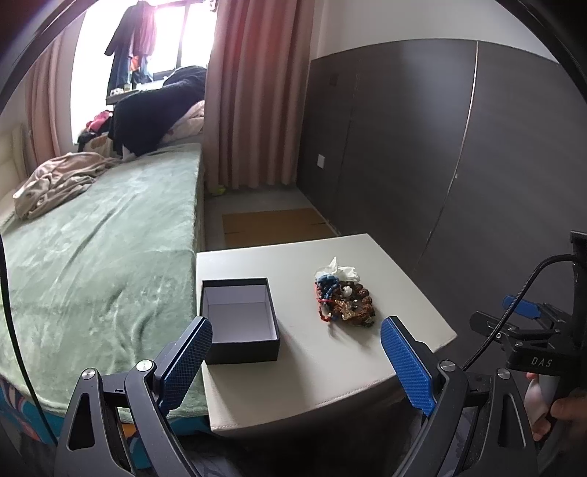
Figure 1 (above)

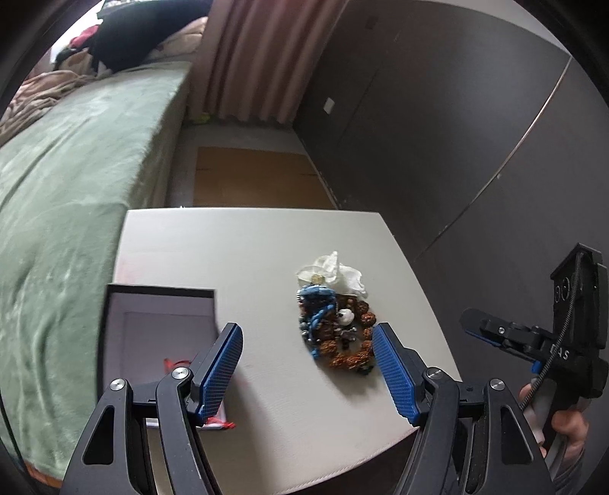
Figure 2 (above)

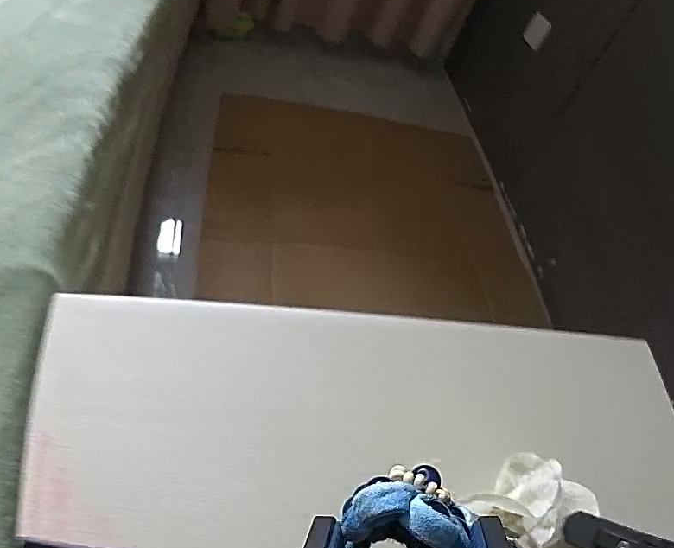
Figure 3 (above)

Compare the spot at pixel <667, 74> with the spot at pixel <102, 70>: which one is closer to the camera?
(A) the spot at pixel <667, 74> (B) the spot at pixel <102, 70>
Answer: B
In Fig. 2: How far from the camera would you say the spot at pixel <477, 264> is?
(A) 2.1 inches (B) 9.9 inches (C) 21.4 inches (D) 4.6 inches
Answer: C
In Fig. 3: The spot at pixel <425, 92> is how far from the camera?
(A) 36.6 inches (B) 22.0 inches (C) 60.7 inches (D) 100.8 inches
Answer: C
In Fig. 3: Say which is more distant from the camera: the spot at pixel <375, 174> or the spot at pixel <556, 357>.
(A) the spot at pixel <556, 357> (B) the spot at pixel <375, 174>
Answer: B
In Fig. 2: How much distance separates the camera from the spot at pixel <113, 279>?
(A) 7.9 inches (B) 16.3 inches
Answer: A
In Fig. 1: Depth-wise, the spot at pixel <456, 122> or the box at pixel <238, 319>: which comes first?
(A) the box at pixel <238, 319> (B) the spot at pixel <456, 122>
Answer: A
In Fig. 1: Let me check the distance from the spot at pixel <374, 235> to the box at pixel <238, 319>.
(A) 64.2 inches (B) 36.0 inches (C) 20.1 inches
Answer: B
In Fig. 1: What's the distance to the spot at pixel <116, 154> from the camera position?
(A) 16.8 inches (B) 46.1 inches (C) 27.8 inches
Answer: B
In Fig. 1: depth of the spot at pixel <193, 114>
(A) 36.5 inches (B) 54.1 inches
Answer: B
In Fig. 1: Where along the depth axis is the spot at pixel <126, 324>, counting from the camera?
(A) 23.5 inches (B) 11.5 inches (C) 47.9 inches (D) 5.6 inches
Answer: B
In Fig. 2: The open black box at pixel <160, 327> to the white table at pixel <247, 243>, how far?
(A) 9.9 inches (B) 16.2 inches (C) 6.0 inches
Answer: C
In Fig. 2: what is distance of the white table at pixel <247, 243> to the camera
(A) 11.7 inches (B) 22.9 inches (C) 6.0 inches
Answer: A
